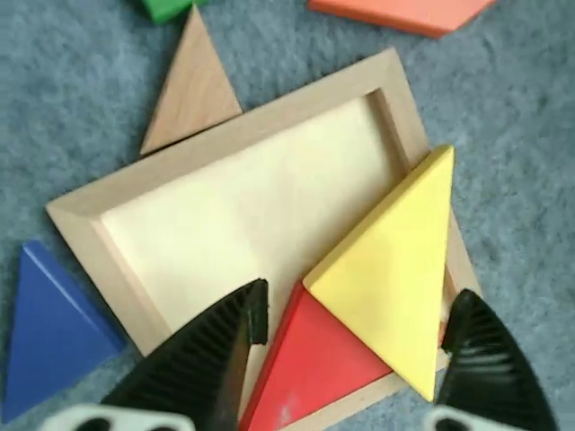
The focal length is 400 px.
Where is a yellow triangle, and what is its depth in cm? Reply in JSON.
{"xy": [378, 282], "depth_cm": 14.3}
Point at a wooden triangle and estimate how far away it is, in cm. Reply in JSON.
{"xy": [196, 101], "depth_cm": 12.4}
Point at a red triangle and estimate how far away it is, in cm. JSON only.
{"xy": [318, 363], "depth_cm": 15.0}
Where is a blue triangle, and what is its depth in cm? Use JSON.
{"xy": [60, 338], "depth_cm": 13.2}
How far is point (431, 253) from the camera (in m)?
0.14
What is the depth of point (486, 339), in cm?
9.4
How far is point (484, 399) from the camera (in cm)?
7.9
